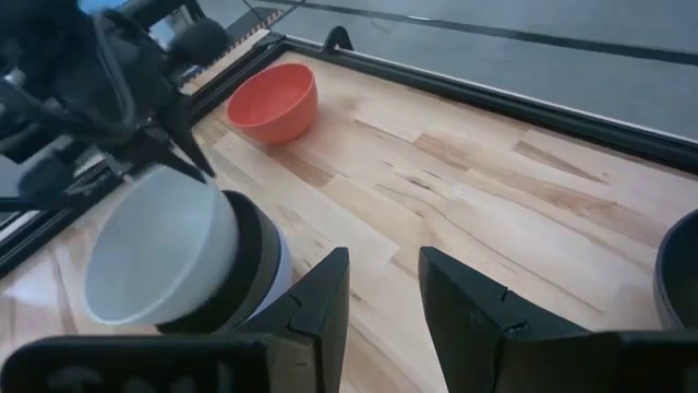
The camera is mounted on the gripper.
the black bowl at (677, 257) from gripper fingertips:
26.8 centimetres
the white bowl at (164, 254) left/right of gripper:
left
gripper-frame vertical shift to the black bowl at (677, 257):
down 7.3 centimetres
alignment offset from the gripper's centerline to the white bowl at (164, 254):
left 19.2 centimetres, down 11.6 centimetres
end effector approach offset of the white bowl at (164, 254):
20.5 centimetres
